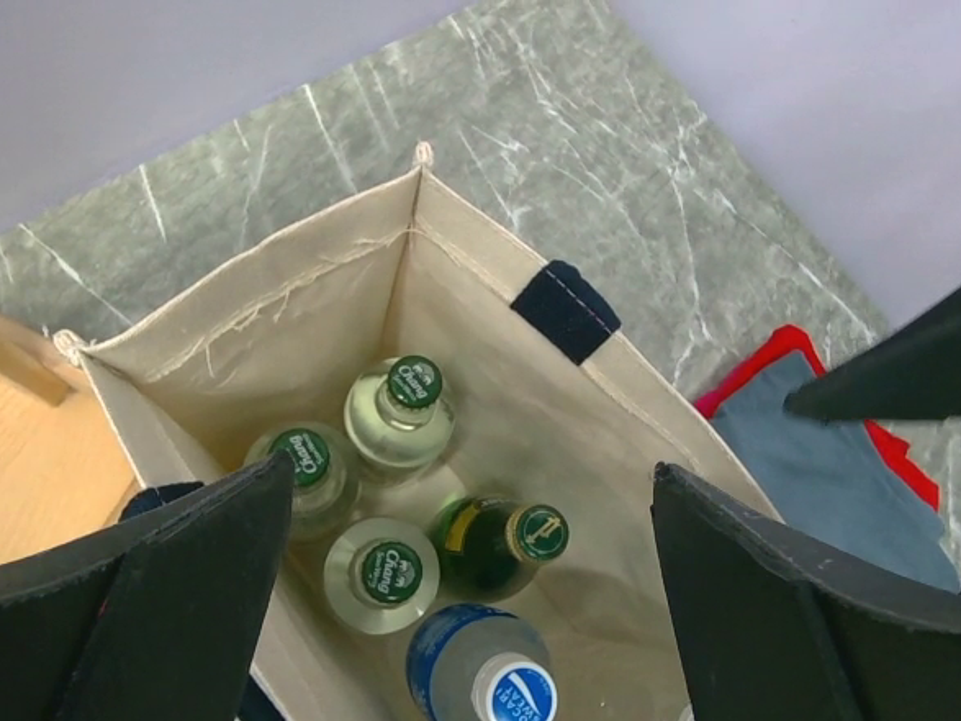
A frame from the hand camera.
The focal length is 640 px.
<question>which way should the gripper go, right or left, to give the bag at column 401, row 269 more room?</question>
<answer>right</answer>
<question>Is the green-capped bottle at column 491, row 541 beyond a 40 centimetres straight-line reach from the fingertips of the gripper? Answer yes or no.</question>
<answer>No.</answer>
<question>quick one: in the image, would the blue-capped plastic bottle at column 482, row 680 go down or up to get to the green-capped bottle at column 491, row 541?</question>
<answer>up</answer>
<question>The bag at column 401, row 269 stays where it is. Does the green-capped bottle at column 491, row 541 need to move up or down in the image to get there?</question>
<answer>up</answer>
